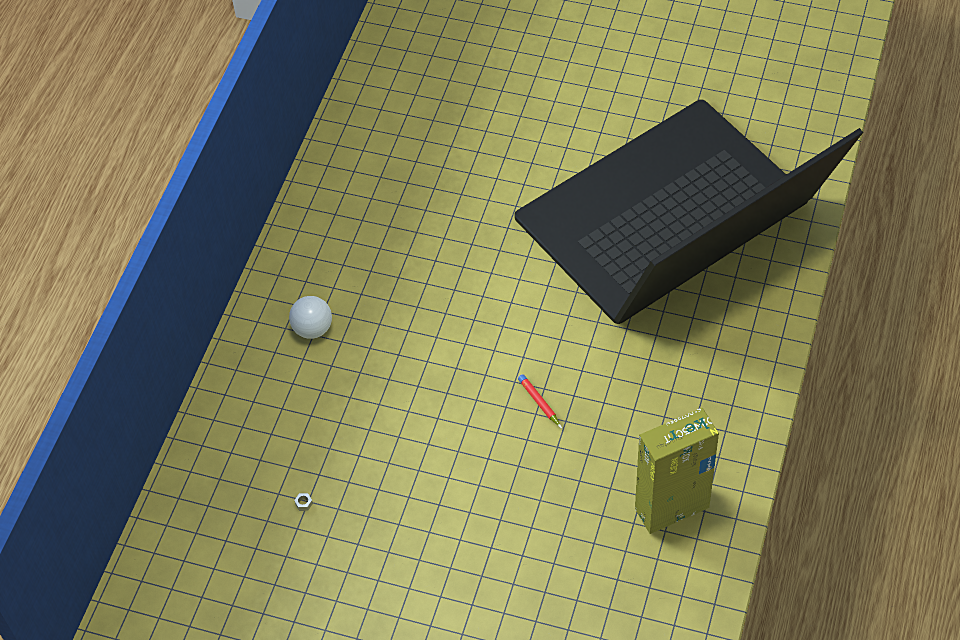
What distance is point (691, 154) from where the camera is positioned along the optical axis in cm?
257.3

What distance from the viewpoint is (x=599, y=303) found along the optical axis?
2436 millimetres

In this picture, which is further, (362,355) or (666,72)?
(666,72)

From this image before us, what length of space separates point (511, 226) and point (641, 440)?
0.510 metres

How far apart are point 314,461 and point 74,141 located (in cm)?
152.9

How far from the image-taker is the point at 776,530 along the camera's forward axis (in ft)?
10.085

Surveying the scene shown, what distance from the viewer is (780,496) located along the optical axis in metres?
3.110

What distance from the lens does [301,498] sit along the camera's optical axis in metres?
2.292

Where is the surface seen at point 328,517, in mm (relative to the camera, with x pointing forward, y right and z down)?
(2280, -190, 247)

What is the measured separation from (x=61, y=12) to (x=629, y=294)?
1867 mm

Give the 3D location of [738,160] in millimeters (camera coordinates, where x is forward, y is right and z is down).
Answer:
(2564, 364, -224)

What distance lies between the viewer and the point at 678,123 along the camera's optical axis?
8.552 feet

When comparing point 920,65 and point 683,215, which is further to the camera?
point 920,65

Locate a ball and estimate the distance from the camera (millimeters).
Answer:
[310,317], 2392 millimeters

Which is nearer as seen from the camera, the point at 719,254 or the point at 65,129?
the point at 719,254

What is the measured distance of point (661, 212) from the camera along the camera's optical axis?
251.6 centimetres

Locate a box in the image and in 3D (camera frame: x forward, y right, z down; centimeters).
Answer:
[675,470], at (214.3, 23.0, 17.7)

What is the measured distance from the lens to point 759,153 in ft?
8.429

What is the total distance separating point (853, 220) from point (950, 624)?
83.4cm
